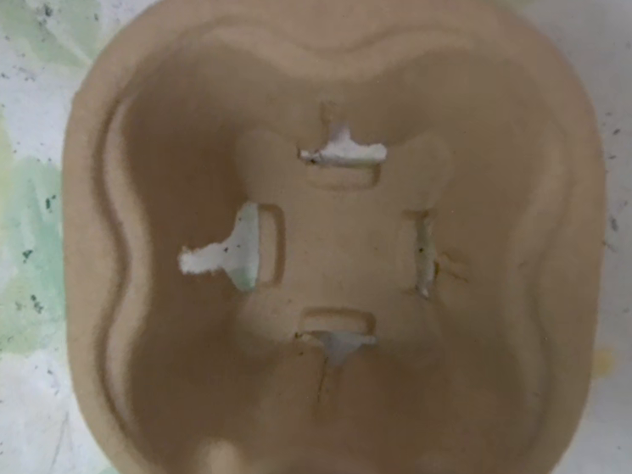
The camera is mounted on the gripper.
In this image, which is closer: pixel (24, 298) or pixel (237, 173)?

Pixel (237, 173) is closest.

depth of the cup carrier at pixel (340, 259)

The cup carrier at pixel (340, 259) sits about 14.6 cm away.

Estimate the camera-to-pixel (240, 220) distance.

It's roughly 15.0 cm from the lens.

